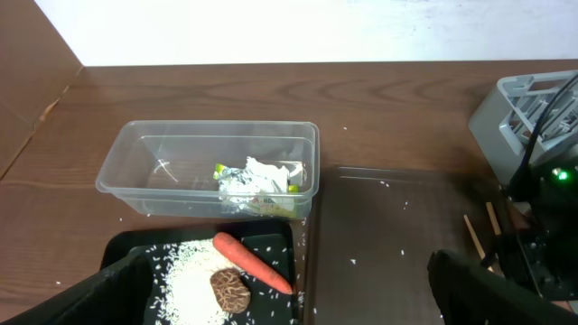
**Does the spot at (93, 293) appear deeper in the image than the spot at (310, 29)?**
No.

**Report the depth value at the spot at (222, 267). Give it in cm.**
Approximately 42 cm.

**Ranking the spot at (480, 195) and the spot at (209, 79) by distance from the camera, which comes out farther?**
The spot at (209, 79).

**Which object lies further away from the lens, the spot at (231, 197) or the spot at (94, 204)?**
The spot at (94, 204).

